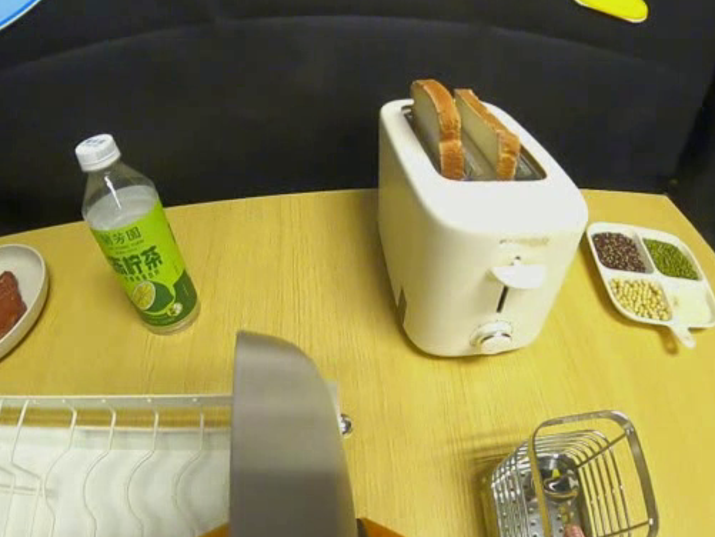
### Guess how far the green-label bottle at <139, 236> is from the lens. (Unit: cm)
32.1 cm

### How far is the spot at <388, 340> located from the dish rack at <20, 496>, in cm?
35.6 cm

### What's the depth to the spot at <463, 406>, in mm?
355 mm

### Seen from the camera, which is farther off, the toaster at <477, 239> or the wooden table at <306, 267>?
The wooden table

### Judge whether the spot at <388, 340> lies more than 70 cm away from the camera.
No

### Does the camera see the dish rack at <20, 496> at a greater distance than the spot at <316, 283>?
No

